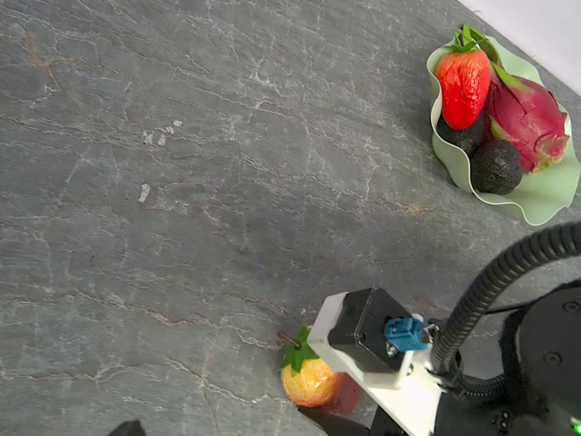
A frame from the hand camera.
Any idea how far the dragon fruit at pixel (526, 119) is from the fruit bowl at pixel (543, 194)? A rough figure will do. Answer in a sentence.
The direct distance between the dragon fruit at pixel (526, 119) and the fruit bowl at pixel (543, 194) works out to 90 mm.
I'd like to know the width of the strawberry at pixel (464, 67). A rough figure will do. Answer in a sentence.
A grasp on the strawberry at pixel (464, 67) requires a jaw opening of about 58 mm.
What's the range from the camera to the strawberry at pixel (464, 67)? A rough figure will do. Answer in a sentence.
The strawberry at pixel (464, 67) lies at roughly 378 mm from the camera.
